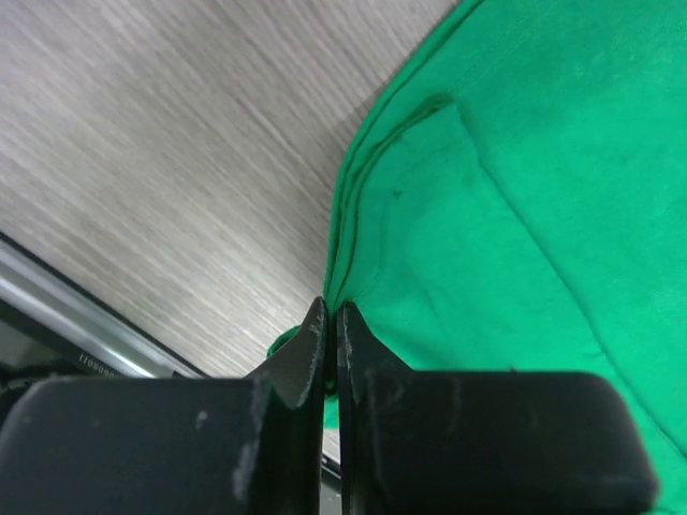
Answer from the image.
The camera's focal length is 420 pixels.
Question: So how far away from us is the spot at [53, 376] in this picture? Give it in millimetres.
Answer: Somewhere near 208 millimetres.

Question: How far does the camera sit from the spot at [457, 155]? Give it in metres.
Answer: Maybe 0.181 metres.

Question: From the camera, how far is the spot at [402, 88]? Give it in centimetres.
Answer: Maybe 16.4 centimetres.

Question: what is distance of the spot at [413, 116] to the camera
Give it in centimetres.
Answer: Its depth is about 17.1 centimetres.

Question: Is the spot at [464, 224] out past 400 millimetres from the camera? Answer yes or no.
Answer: No

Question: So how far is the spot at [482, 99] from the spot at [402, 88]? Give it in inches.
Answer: About 1.4 inches, straight-line.

